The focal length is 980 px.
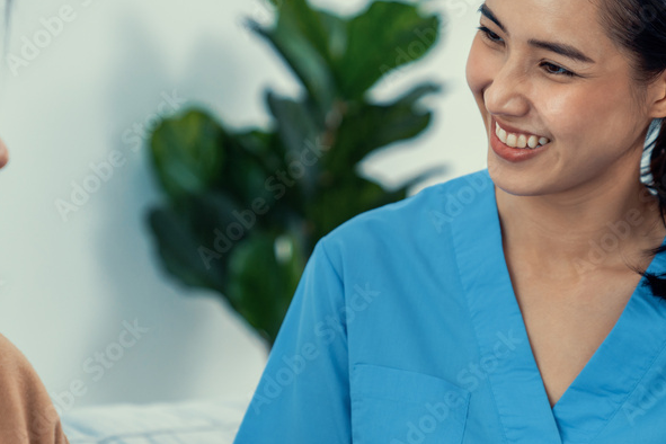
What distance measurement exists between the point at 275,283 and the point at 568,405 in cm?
126

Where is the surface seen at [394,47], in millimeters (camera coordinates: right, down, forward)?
(148, -414, 2310)

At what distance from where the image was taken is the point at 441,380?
3.57 ft

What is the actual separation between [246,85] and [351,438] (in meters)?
1.65

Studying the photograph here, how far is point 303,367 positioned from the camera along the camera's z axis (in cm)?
110

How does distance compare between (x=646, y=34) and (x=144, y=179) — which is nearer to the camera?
(x=646, y=34)

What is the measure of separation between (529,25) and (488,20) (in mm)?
59

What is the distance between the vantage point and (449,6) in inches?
121

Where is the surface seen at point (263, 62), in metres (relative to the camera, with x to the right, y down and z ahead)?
(-0.19, -0.43, 2.65)

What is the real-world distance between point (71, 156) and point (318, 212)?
1.93 feet

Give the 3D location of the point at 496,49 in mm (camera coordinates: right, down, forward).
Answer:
(180, -190, 1065)

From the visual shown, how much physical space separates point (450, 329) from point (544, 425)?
6.1 inches

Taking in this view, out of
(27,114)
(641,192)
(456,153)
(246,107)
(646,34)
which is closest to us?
(646,34)

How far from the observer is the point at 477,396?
1.08 meters

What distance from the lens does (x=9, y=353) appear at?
864 mm

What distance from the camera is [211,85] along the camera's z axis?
254 centimetres

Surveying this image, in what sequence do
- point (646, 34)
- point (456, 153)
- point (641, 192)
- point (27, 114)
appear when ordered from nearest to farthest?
point (646, 34) → point (641, 192) → point (27, 114) → point (456, 153)

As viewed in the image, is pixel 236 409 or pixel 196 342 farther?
pixel 196 342

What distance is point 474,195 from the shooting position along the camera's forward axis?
1219mm

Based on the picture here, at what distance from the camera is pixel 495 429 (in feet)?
3.45

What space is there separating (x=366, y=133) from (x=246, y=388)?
834mm

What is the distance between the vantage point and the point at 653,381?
1066 mm

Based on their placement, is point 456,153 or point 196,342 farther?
point 456,153
